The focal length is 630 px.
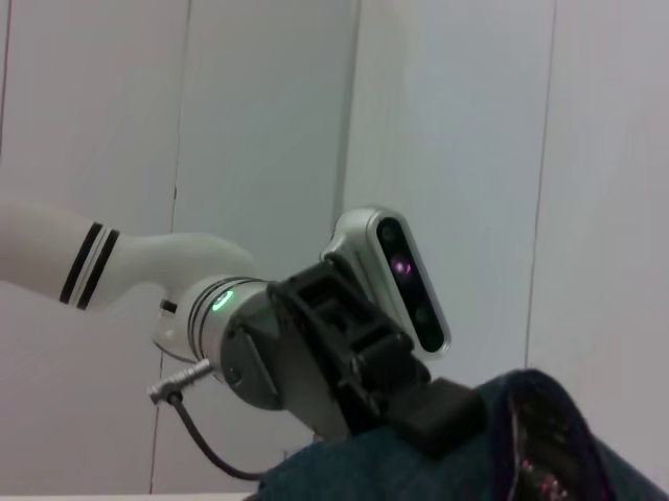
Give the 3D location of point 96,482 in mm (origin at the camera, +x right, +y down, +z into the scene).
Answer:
(-575, 542, 1501)

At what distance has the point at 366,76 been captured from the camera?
4.249ft

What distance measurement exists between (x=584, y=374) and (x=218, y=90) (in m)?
1.111

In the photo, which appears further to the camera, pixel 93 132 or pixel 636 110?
pixel 93 132

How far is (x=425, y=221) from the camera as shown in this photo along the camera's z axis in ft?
3.159

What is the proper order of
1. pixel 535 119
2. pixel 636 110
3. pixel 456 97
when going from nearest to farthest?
1. pixel 636 110
2. pixel 535 119
3. pixel 456 97

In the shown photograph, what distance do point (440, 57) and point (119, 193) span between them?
2.716 ft

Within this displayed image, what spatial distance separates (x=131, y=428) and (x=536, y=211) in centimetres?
117.0

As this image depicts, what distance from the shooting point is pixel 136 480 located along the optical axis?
1.520 meters

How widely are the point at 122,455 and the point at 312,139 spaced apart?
0.874m

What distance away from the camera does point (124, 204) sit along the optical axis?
1444 mm

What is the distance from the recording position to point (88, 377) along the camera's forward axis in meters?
1.470

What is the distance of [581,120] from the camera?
2.077ft

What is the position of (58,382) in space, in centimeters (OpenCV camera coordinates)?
(-64.6, 29.7, 145.6)

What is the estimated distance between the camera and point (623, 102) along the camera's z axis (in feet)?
1.896

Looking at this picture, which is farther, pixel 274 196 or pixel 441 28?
pixel 274 196

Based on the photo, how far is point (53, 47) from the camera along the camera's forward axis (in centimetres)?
137.2

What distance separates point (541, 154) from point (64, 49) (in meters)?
1.115

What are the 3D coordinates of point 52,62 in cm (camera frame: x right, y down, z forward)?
(-62.1, -41.1, 137.5)

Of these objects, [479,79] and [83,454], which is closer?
[479,79]

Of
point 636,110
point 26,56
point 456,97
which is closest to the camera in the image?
point 636,110

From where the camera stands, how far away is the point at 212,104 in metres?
1.461

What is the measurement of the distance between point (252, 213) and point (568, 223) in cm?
96.7
